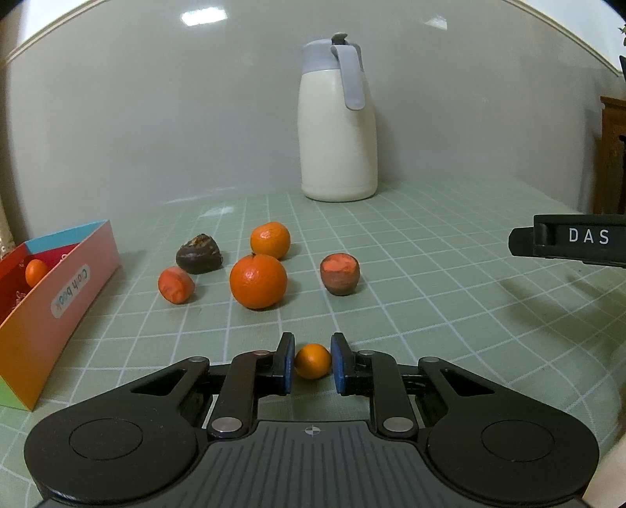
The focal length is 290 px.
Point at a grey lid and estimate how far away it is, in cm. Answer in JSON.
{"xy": [319, 57], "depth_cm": 34.5}
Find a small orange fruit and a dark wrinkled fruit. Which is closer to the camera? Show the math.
Small orange fruit: pixel (312, 362), depth ≈ 14.1 cm
Dark wrinkled fruit: pixel (198, 254), depth ≈ 25.8 cm
Comparison: 14.1 < 25.8
Answer: small orange fruit
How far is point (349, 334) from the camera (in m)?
0.18
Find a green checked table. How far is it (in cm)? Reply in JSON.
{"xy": [430, 296], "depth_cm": 20.9}
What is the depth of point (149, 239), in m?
0.37
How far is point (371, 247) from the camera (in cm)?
29.1
